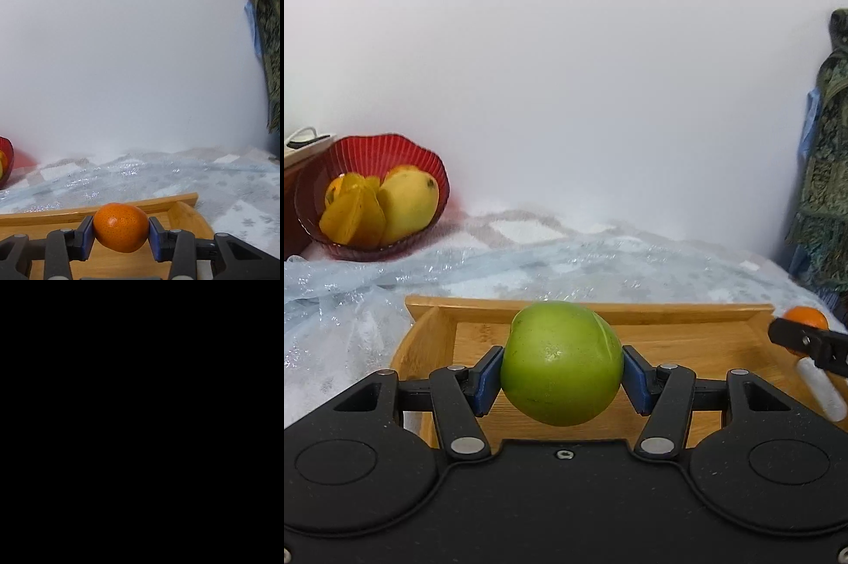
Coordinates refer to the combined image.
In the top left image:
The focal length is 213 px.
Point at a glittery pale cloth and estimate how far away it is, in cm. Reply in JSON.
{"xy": [252, 203], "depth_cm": 27.6}
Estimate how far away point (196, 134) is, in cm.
55.9
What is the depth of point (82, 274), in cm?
20.8
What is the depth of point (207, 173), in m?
0.384
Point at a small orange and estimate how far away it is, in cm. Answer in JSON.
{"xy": [121, 227], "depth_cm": 11.9}
